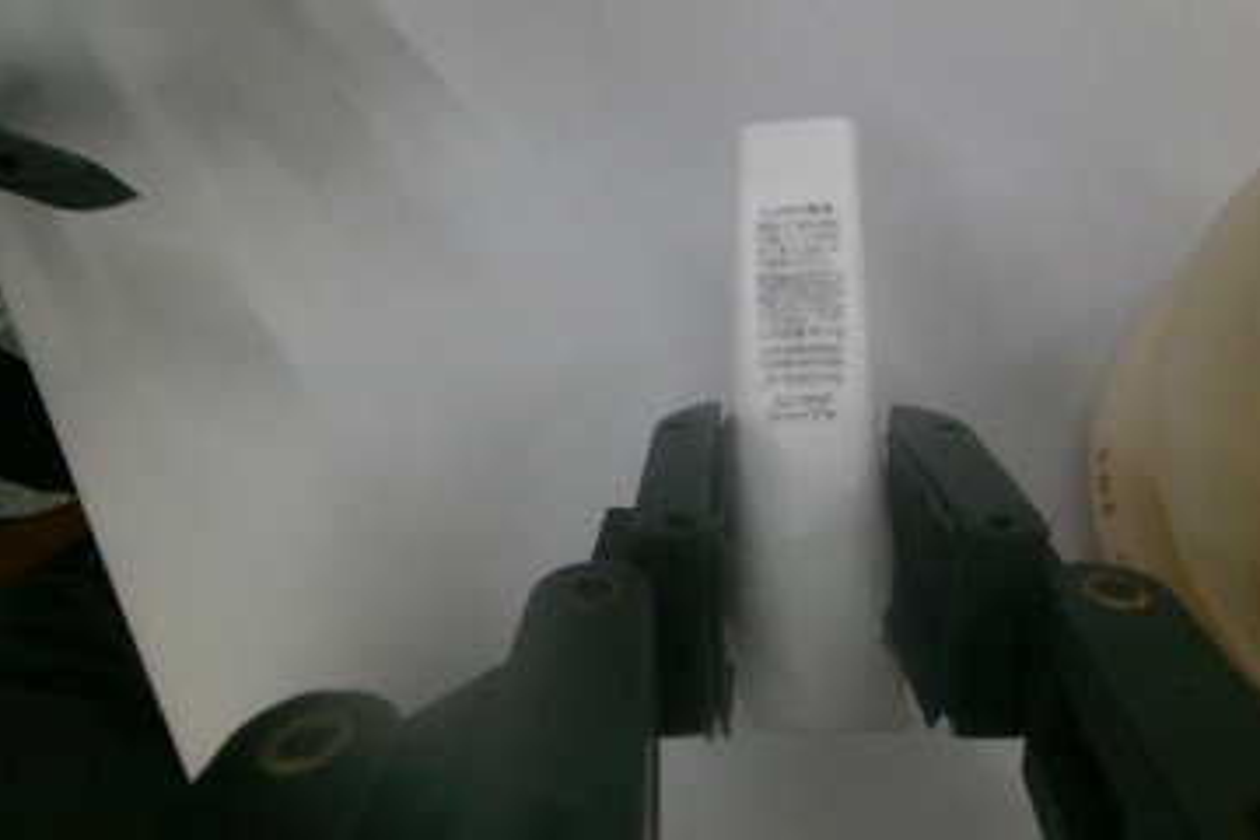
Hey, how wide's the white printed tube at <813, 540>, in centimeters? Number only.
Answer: 1.5
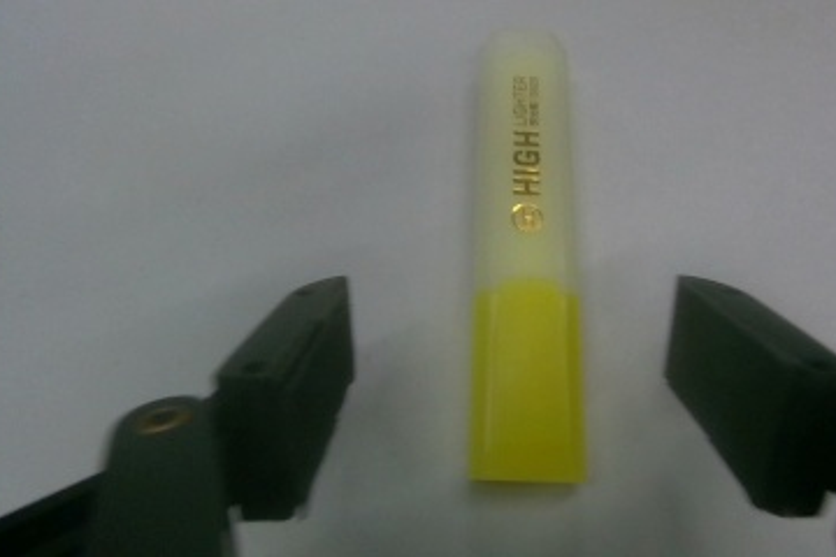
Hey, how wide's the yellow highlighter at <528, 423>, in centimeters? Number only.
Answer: 2.4
